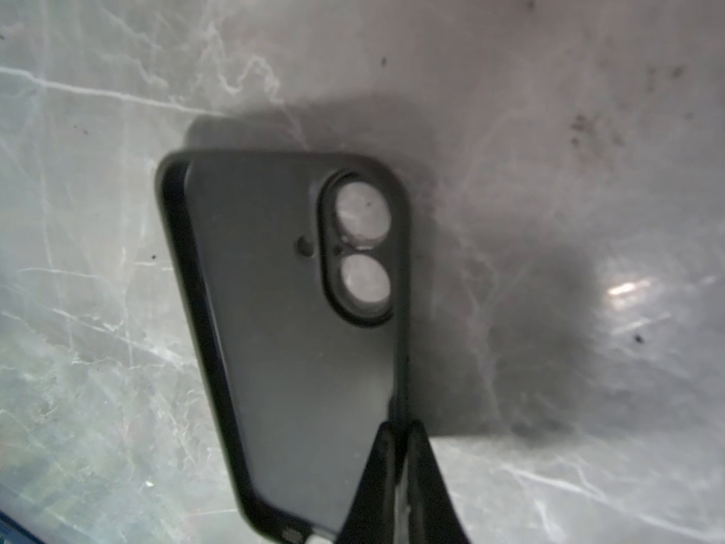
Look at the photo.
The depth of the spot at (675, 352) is 6.2 cm.
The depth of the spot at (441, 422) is 9.5 cm.
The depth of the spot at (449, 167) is 6.9 cm.
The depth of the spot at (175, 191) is 10.6 cm.
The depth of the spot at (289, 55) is 7.6 cm.
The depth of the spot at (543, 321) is 7.2 cm.
